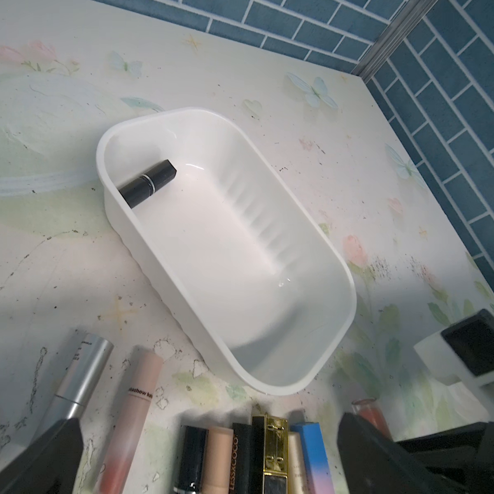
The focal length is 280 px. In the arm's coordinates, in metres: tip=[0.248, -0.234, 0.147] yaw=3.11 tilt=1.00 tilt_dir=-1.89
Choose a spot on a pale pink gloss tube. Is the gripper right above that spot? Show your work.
Pale pink gloss tube: at (128, 427)
Spot straight below the gripper: (136, 419)
Gap right in the image ≈ -0.005 m
Gap up in the image ≈ -0.005 m
Image right, in the arm's axes = (cos(yaw), sin(yaw)) = (cos(3.11), sin(3.11)) = (-1.000, 0.032)
Image up, in the arm's axes = (-sin(yaw), cos(yaw)) = (-0.032, -1.000)
Move = gap right * image right + gap up * image up = -0.005 * (-1.000, 0.032) + (-0.005) * (-0.032, -1.000) = (0.005, 0.005) m
Target = tip + move = (0.248, -0.234) + (0.005, 0.005) = (0.253, -0.229) m
Distance to move = sqrt(0.005^2 + 0.005^2) = 0.007 m
Lined up (within 0.02 m)? 0.007 < 0.02, so yes
